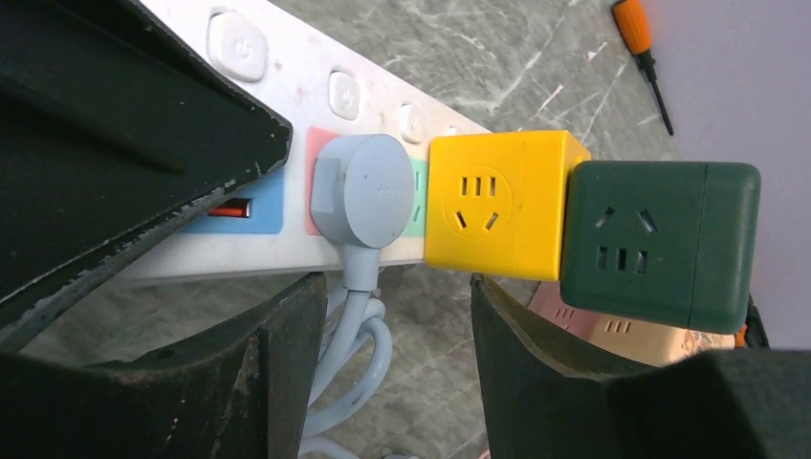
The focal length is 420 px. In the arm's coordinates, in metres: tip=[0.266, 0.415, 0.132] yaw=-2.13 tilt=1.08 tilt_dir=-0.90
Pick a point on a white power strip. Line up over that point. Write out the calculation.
White power strip: pixel (288, 106)
Where the gripper would land: (297, 277)
Error right in the image ≈ -0.044 m
Error up in the image ≈ 0.051 m
Image right, in the arm's axes = (cos(yaw), sin(yaw)) = (cos(-2.13), sin(-2.13)) = (-0.531, -0.848)
Image up, in the arm's axes = (-sin(yaw), cos(yaw)) = (0.848, -0.531)
Move = error right * image right + error up * image up = -0.044 * (-0.531, -0.848) + 0.051 * (0.848, -0.531) = (0.067, 0.010) m
Goal = tip + move = (0.266, 0.415) + (0.067, 0.010) = (0.333, 0.425) m
Length of the move = sqrt(0.067^2 + 0.010^2) = 0.068 m
Lined up already (within 0.02 m)? 0.068 >= 0.02, so no
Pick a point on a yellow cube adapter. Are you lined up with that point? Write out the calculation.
Yellow cube adapter: pixel (498, 196)
Where the gripper would land: (297, 277)
Error right in the image ≈ 0.043 m
Error up in the image ≈ 0.034 m
Image right, in the arm's axes = (cos(yaw), sin(yaw)) = (cos(-2.13), sin(-2.13)) = (-0.531, -0.848)
Image up, in the arm's axes = (-sin(yaw), cos(yaw)) = (0.848, -0.531)
Move = error right * image right + error up * image up = 0.043 * (-0.531, -0.848) + 0.034 * (0.848, -0.531) = (0.006, -0.055) m
Goal = tip + move = (0.266, 0.415) + (0.006, -0.055) = (0.272, 0.360) m
Length of the move = sqrt(0.006^2 + (-0.055)^2) = 0.055 m
Lined up (within 0.02 m)? 0.055 >= 0.02, so no
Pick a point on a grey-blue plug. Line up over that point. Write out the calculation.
Grey-blue plug: pixel (368, 191)
Where the gripper would land: (297, 277)
Error right in the image ≈ -0.019 m, after correcting for the viewing angle (in raw pixels, the point is right of the landing spot)
Error up in the image ≈ 0.028 m
Image right, in the arm's axes = (cos(yaw), sin(yaw)) = (cos(-2.13), sin(-2.13)) = (-0.531, -0.848)
Image up, in the arm's axes = (-sin(yaw), cos(yaw)) = (0.848, -0.531)
Move = error right * image right + error up * image up = -0.019 * (-0.531, -0.848) + 0.028 * (0.848, -0.531) = (0.034, 0.001) m
Goal = tip + move = (0.266, 0.415) + (0.034, 0.001) = (0.300, 0.416) m
Length of the move = sqrt(0.034^2 + 0.001^2) = 0.034 m
Lined up already (within 0.02 m)? 0.034 >= 0.02, so no
